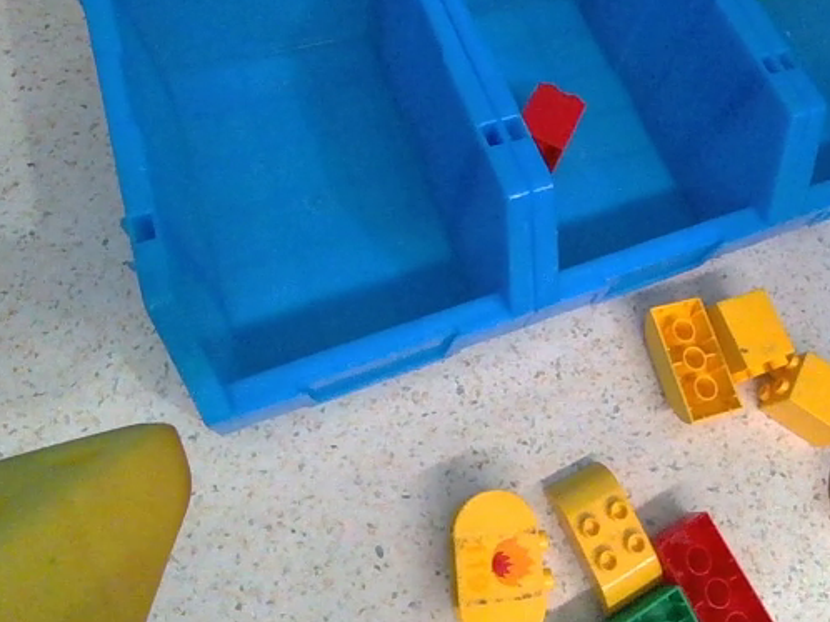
In image terms, the vertical direction the yellow brick near (809, 396) must move to reach the red lego near (699, 562) is down.
With respect to the fingertips, the red lego near (699, 562) shows up on the right side of the frame.
